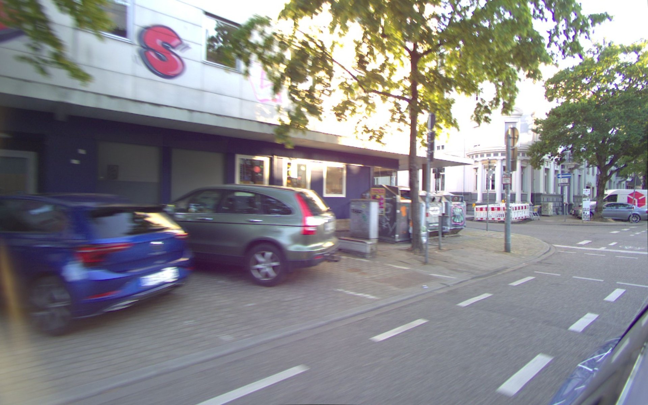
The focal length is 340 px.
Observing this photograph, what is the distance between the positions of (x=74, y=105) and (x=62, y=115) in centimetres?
88

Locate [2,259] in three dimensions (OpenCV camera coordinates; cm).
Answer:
(-362, 67, 382)

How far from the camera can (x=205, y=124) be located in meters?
8.93

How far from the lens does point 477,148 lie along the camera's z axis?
2876cm

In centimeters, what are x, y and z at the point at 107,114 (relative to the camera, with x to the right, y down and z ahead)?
(-500, -192, 789)

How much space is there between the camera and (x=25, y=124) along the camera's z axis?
293 inches

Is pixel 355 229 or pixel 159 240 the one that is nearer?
pixel 159 240

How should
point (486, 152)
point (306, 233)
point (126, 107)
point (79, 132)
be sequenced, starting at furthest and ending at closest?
point (486, 152) → point (79, 132) → point (126, 107) → point (306, 233)

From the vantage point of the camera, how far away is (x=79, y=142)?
8.09 m

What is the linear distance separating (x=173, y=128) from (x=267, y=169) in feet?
10.6

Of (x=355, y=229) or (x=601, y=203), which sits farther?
(x=601, y=203)

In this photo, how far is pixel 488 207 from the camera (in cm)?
2375

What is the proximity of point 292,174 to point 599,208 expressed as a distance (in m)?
23.3

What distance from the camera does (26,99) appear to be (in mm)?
6613

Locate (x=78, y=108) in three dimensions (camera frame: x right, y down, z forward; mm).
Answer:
(-5334, -1926, 7411)

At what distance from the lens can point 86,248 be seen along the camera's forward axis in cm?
358

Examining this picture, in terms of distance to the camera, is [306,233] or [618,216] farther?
[618,216]

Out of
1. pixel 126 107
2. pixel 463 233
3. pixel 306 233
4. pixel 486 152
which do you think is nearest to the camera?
pixel 306 233

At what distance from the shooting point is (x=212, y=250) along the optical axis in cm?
589

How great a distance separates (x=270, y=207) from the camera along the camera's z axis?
5.73 m

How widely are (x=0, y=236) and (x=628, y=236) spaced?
18828 mm

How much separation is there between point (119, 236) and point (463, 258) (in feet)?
24.9

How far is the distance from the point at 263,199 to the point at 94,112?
5277 millimetres
